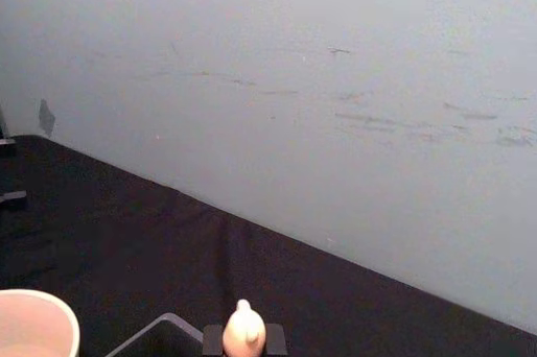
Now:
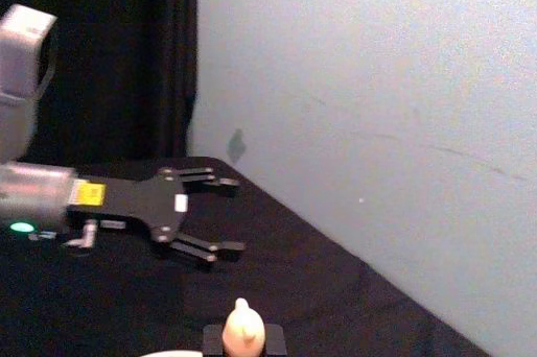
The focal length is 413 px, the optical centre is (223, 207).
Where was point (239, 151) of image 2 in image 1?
[50, 122]
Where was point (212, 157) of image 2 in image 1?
[27, 134]
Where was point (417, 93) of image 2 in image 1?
[169, 29]
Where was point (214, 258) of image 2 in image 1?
out of view
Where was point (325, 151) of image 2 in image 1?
[118, 100]
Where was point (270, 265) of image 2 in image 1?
[87, 215]
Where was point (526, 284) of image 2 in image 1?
[279, 167]
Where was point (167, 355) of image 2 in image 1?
out of view
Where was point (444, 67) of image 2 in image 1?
[180, 1]
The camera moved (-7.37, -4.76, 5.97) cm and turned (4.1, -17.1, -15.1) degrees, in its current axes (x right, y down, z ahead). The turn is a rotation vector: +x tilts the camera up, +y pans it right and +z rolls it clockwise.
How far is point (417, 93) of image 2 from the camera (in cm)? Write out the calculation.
Same point in image 1: (169, 29)
Lens distortion: small
With the camera's turn undone = (169, 29) rotated by (-4.1, 17.1, 15.1) degrees = (336, 68)
Disparity in x = 336 - 417 = -81 px
Pixels from centre = 336 - 223 = 113 px
Depth = (focal length × move right - pixels from centre × move ahead) / disparity = (413 × (-7.37) - 113 × 5.97) / (-81) = (-3043.81 - 674.61) / (-81) = -3718.42 / (-81) = 45.9 cm
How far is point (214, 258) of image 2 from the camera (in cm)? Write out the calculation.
Same point in image 1: out of view, so can't triangulate
Depth ≈ 32.6 cm
